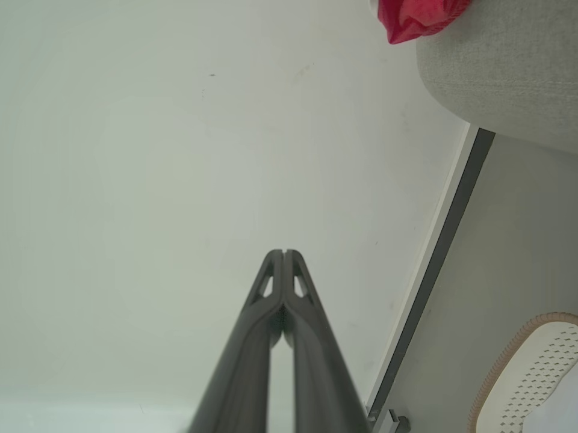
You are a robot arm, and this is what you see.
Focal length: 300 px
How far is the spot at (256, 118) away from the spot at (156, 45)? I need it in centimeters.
Approx. 20.8 cm
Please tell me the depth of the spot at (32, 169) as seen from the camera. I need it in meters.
Approx. 0.591 m
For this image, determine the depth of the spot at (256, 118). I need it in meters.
Approx. 0.588 m
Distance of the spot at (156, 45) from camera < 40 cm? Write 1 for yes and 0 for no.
0
